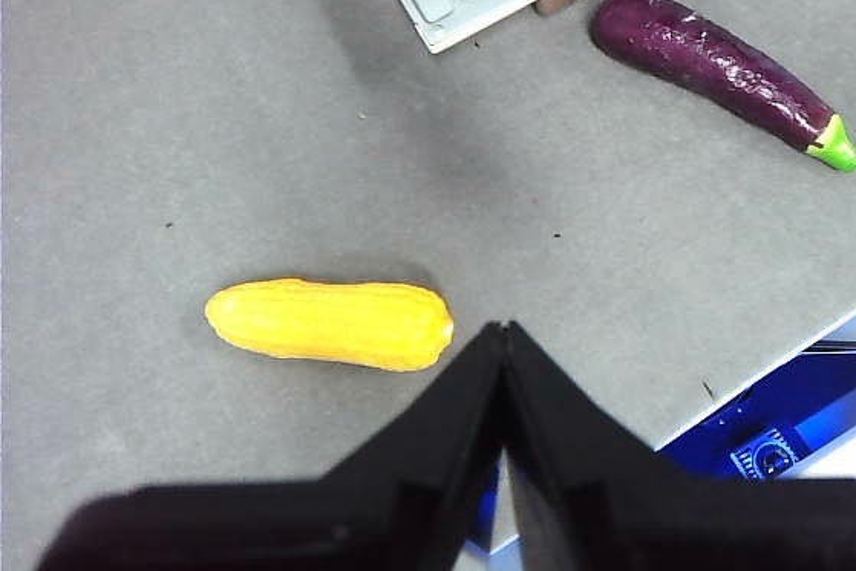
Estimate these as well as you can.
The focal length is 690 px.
[request] If the yellow corn cob's image x-coordinate (increasing rightward) were mistakenly reported using the purple eggplant's, would the value be too small or too large?
[reply] Too large.
[request] Reading the photo row by row from the bottom, which of the purple eggplant or the yellow corn cob would you reach first?
[reply] The yellow corn cob.
[request] To crop the yellow corn cob out of the photo while keeping the purple eggplant, which edge should you trim from: bottom or top?
[reply] Bottom.
[request] Reading the objects left to right like words in a sentence, does the yellow corn cob come before or after the purple eggplant?
[reply] Before.
